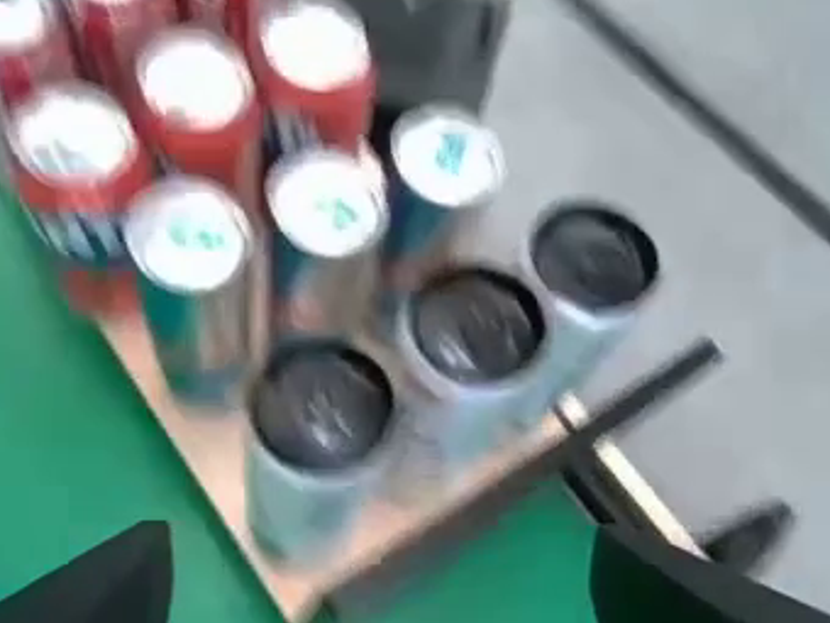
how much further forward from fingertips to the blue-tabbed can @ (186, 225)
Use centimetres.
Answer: 24.9 centimetres
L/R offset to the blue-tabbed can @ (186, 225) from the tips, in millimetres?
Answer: left by 64 millimetres
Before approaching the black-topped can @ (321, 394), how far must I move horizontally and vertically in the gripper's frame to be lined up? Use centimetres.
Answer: left by 0.7 centimetres, then down by 3.5 centimetres
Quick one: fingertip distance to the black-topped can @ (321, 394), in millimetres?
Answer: 176 millimetres
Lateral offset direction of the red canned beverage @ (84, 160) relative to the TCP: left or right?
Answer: left
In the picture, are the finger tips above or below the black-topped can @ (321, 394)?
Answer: below
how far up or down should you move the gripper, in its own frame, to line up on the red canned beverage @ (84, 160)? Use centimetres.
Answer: up by 4.0 centimetres
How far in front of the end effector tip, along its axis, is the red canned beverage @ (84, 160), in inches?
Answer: 11.4 inches
